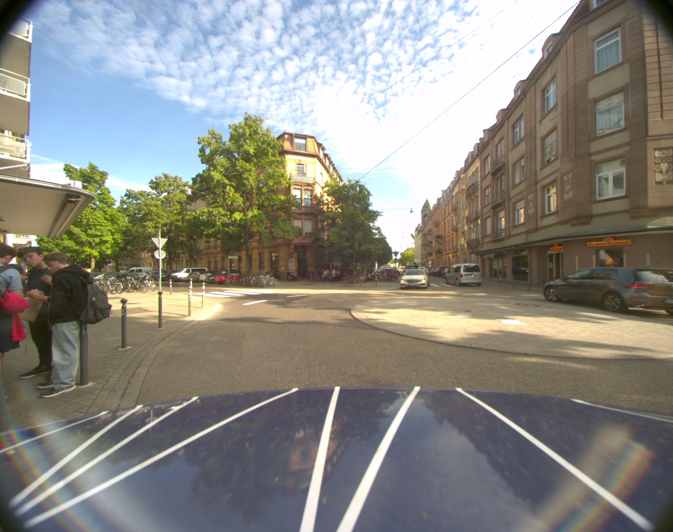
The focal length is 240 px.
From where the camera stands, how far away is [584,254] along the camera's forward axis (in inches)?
531

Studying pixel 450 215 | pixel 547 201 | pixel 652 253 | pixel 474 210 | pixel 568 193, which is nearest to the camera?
pixel 652 253

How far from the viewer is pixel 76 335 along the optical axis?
2.88 meters

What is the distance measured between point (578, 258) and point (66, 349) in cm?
2046

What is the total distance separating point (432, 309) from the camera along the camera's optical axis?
827 cm

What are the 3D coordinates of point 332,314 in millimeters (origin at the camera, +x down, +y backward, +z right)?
(1598, -8298, -182)

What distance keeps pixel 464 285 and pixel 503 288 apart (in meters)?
2.47

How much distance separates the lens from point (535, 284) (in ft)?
58.8

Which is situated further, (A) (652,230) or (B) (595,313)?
(A) (652,230)

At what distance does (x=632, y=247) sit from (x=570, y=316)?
9.70 m

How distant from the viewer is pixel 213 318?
8.04 m

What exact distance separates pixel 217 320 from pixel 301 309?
298 centimetres

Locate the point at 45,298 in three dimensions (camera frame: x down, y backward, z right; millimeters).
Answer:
(340, -2715, -3353)

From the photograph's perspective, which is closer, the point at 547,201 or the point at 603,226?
the point at 603,226

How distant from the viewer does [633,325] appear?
6.27 m

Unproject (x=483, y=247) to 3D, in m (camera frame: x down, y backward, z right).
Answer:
(-2.51, -28.54, 17.65)

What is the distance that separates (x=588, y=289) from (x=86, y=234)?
37474mm

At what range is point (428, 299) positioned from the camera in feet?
39.2

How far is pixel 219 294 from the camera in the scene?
15.8 meters

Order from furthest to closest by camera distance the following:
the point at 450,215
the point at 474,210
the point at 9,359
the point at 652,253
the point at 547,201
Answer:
1. the point at 450,215
2. the point at 474,210
3. the point at 547,201
4. the point at 652,253
5. the point at 9,359

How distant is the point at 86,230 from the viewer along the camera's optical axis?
75.7 feet

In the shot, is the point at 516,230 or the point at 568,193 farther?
the point at 516,230

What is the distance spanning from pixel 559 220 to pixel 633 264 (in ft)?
14.9
